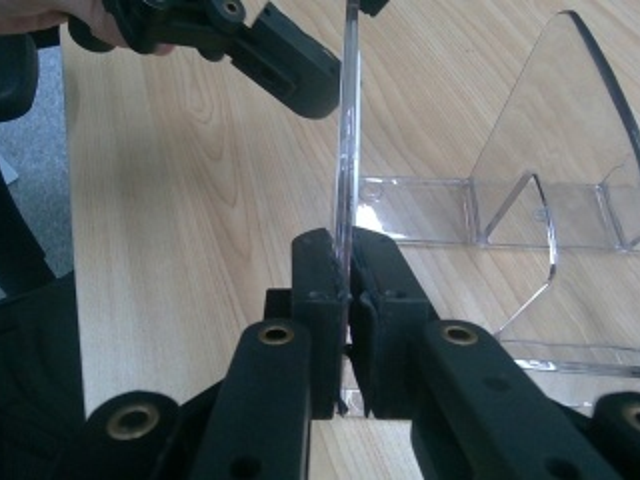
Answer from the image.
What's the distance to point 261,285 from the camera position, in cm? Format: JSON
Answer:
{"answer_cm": 24.3}
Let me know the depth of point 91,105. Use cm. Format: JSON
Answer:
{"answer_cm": 31.8}
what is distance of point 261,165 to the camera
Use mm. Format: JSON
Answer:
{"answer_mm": 285}
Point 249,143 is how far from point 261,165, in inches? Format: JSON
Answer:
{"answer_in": 0.9}
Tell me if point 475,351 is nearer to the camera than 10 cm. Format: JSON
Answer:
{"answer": true}
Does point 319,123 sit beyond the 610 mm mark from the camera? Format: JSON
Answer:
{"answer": false}
